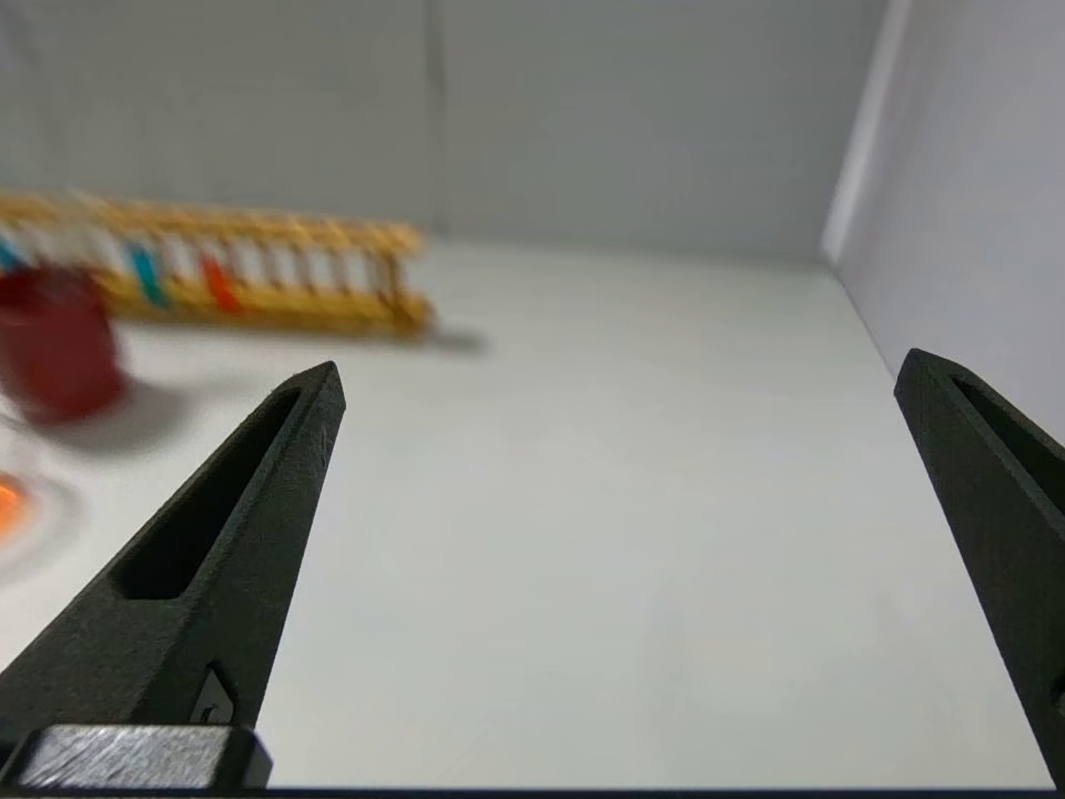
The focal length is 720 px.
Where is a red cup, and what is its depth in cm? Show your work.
Pixel: (53, 356)
Endpoints: (17, 270), (71, 419)
Apparent span = sqrt((71 - 17)**2 + (419 - 270)**2) = 158 px
Actual span ~ 10.5 cm
Distance = focal length * actual span / apparent span = 720 * 10.5 / 158 = 47.8 cm
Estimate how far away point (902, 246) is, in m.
0.586
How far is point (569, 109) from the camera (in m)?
0.676
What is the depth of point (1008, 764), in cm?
32.3
